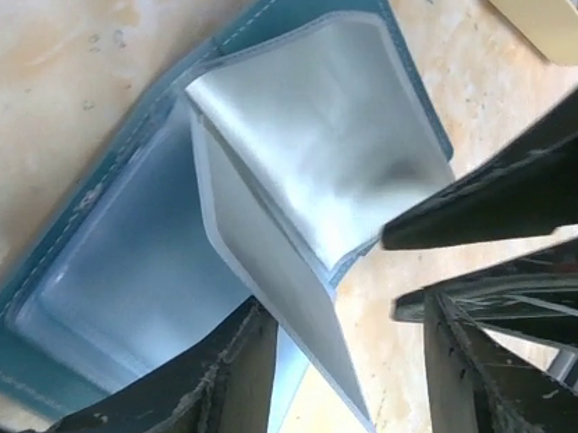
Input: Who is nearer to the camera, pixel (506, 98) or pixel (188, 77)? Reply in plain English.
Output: Pixel (188, 77), I think.
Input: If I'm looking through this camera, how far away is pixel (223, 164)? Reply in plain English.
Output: Roughly 16.0cm from the viewpoint.
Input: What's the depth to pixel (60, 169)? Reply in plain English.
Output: Close to 14.6cm.
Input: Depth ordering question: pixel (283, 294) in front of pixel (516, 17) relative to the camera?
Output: Yep
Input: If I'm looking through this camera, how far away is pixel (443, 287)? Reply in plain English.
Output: 17.2cm from the camera.
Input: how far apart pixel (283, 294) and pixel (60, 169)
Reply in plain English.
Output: I'd say 6.0cm.
